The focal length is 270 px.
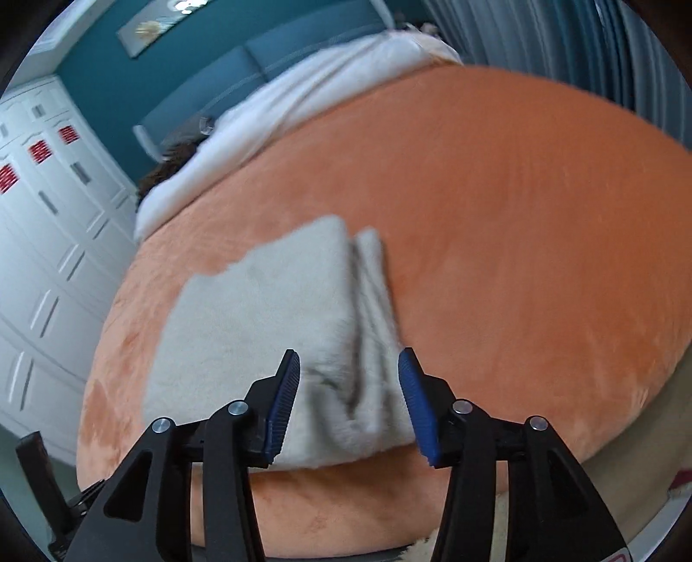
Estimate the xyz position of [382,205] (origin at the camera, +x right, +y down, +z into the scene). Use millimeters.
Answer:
(48, -113, 339)

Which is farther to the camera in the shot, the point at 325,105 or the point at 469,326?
the point at 325,105

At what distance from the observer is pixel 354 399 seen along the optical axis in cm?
17.2

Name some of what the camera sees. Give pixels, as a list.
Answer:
- garment (259,328)

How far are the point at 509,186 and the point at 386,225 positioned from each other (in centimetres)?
16.8

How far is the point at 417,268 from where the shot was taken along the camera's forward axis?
0.839ft

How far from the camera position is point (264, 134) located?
0.845 m

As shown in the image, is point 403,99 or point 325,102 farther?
point 325,102

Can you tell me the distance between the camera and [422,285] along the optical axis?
0.792ft

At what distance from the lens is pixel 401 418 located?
165mm

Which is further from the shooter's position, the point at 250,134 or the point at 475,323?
the point at 250,134

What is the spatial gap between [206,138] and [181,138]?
179 millimetres

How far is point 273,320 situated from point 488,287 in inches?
7.68

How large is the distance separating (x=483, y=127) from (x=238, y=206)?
0.566 m

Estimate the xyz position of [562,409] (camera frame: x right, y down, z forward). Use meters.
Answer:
(0.152, 0.083, 0.129)

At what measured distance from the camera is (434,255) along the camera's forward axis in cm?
25.6

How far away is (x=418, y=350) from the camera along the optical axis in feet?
0.677

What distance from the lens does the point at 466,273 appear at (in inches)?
9.00
